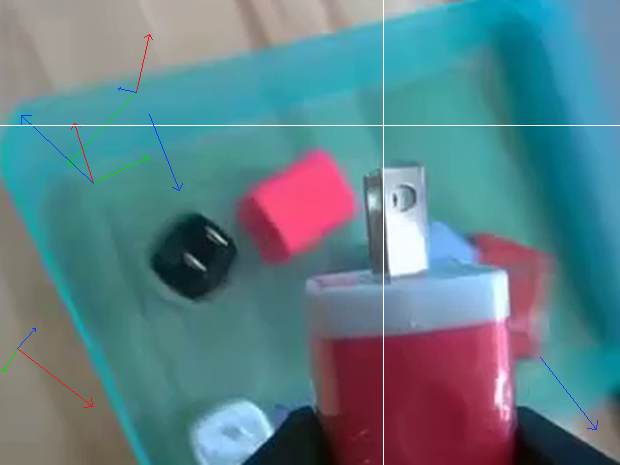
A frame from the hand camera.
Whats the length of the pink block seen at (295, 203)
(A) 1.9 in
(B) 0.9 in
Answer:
(A) 1.9 in
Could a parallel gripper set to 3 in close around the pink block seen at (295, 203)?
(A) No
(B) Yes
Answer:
(B) Yes
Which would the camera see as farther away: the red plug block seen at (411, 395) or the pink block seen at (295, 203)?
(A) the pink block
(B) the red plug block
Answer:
(A) the pink block
